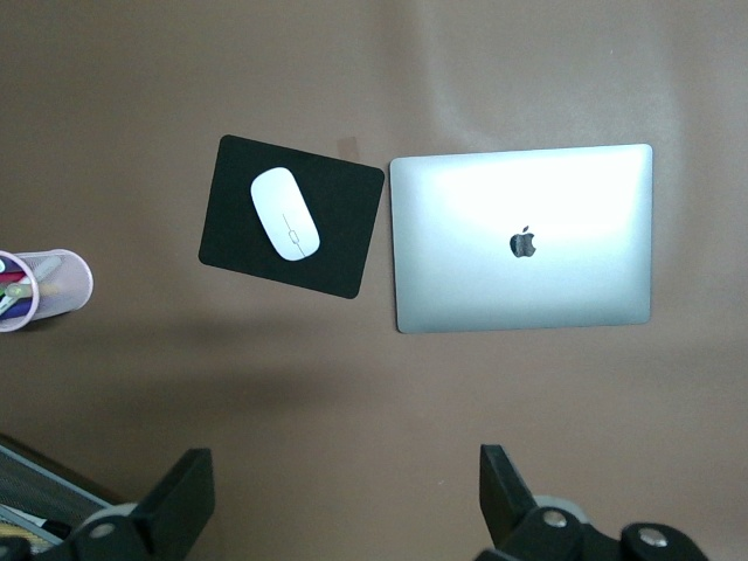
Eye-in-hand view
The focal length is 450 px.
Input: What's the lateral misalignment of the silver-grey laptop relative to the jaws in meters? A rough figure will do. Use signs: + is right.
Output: 0.17
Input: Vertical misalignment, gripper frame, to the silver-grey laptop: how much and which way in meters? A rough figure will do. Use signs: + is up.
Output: 0.08
